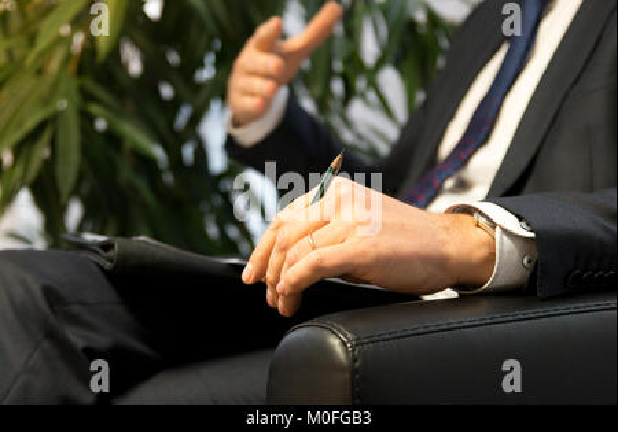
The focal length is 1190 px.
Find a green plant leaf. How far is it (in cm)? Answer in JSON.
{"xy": [67, 140], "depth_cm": 142.6}
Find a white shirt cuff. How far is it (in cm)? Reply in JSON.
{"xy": [506, 248], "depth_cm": 82.3}
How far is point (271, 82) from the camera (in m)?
1.23
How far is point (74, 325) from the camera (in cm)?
94.4
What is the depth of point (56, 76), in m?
1.45
